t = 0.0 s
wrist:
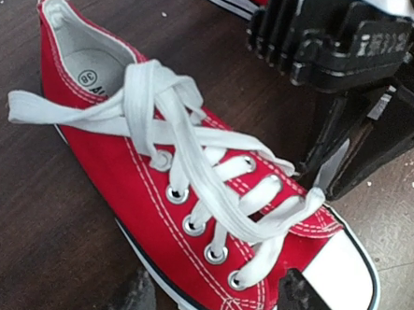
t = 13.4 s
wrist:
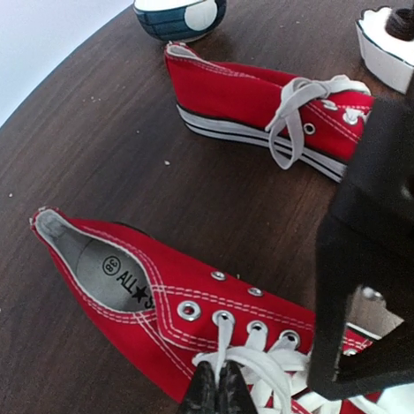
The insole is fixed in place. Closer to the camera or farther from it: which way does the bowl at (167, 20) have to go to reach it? closer
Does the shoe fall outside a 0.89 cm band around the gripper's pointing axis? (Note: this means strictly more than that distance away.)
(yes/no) yes
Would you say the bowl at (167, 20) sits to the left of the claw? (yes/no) yes
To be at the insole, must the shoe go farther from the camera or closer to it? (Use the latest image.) farther
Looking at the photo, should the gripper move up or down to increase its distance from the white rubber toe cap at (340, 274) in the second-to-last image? up
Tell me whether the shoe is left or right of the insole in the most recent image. right
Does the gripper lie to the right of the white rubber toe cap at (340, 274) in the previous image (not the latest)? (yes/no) no
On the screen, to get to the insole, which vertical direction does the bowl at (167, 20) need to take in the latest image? down
